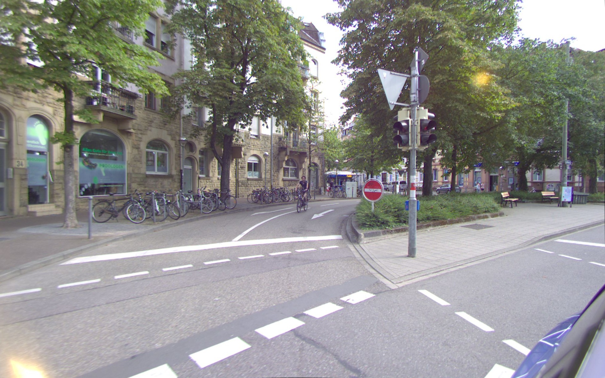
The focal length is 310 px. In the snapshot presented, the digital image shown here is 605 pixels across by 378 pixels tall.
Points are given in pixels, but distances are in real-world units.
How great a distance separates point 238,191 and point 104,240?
18682 mm

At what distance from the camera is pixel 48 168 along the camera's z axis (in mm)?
12459

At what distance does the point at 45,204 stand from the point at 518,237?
53.0 ft

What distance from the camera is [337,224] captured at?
11.6 metres

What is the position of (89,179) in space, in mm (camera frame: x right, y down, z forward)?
(-9503, -271, 14260)

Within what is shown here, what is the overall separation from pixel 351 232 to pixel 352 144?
27.5 meters

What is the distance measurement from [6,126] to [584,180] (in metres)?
55.7

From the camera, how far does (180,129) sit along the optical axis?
20.3 m

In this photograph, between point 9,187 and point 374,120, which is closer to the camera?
point 9,187

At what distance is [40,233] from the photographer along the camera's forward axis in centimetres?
790

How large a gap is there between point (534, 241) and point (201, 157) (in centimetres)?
2067

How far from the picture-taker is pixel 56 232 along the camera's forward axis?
8.06 m

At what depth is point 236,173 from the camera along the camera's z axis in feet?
85.4

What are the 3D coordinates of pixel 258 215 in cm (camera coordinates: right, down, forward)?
(-174, 127, 1364)

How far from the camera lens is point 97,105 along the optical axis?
45.1ft

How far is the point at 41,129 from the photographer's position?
12.2 metres

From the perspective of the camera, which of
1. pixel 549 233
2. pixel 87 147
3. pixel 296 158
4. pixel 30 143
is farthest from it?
pixel 296 158

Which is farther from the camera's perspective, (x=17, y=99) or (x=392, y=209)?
(x=17, y=99)

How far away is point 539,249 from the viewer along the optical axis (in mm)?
7285

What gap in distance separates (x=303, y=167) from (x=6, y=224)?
83.5 feet

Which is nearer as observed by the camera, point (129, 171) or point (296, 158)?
point (129, 171)

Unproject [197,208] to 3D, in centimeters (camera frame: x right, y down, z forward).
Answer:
(-503, 111, 1559)

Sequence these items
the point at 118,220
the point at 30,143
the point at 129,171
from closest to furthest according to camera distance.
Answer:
the point at 118,220 → the point at 30,143 → the point at 129,171
